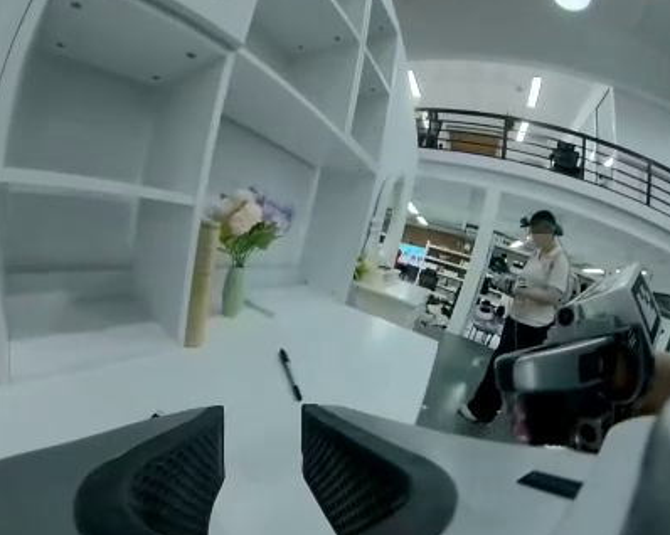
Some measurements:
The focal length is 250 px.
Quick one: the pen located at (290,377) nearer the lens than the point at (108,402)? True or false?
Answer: False.
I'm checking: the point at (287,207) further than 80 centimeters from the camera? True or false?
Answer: False.
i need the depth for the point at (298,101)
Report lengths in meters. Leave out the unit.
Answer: 0.501
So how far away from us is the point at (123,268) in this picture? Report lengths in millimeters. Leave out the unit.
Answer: 445
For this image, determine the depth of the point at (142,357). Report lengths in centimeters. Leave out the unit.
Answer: 30.7
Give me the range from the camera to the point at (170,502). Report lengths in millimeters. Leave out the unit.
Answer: 47
